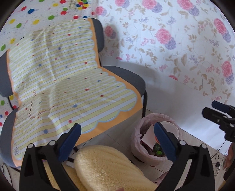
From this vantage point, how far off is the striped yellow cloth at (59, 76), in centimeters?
Around 38.2 cm.
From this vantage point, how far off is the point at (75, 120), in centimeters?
Around 23.0 cm.
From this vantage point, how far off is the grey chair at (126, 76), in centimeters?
Around 40.7 cm.
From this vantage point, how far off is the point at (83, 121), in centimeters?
Around 23.3 cm.
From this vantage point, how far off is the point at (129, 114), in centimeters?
Around 30.0 cm.
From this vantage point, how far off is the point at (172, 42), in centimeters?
Around 39.7 cm.
